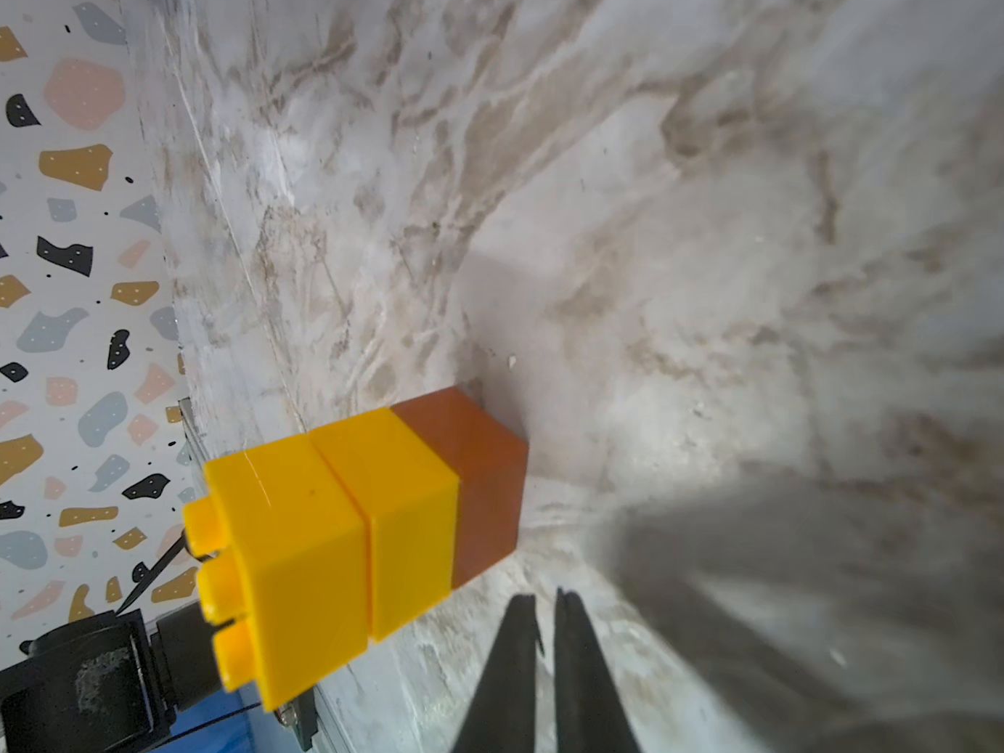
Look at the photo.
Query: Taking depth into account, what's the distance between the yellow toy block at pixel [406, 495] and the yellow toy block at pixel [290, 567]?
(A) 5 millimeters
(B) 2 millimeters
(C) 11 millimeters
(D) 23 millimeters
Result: (D)
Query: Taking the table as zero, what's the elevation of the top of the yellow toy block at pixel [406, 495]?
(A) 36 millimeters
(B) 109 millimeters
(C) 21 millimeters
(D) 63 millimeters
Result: (A)
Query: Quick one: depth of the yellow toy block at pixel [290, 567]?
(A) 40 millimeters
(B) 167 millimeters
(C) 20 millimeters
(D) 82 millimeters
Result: (D)
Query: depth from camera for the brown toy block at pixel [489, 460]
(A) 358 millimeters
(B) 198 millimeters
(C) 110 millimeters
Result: (C)
